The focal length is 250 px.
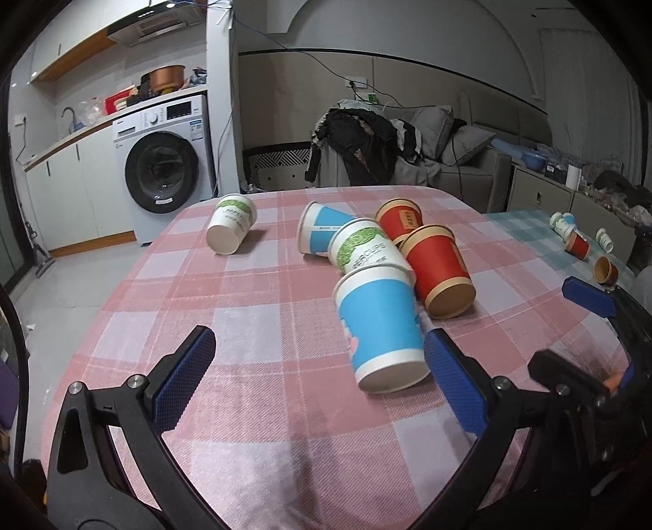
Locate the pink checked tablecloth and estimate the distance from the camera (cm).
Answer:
[252, 309], 26.1 cm

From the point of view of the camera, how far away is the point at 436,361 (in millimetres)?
99

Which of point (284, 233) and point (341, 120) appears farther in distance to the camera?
point (341, 120)

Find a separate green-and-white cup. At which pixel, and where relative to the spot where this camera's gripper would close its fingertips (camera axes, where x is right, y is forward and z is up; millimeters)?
[230,224], offset (-127, 210, 83)

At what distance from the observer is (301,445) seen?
0.138 meters

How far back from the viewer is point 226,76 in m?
1.043

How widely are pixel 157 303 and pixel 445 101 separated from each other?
2.638 meters

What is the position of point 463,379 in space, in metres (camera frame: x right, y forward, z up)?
(0.054, 0.075, -0.046)

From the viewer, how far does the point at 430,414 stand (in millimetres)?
150

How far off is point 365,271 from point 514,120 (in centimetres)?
346.2

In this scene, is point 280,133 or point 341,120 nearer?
point 341,120

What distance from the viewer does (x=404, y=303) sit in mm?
175

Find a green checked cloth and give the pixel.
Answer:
(542,232)

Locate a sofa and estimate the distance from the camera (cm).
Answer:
(461, 159), 151.7 cm

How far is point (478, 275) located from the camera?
0.295 meters

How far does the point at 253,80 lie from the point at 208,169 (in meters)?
0.898

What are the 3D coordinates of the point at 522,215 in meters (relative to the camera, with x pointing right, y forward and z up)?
(0.803, 0.745, 0.168)

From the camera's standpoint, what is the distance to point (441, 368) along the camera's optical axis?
0.307 feet

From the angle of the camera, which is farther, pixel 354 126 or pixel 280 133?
pixel 280 133

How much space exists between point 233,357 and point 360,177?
1.135 m

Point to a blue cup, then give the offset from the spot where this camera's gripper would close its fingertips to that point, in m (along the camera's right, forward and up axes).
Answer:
(381, 326), offset (0.042, 0.032, -0.012)

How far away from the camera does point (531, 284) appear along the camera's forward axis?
0.874ft

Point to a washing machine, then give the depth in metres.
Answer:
(162, 167), 1.301 metres
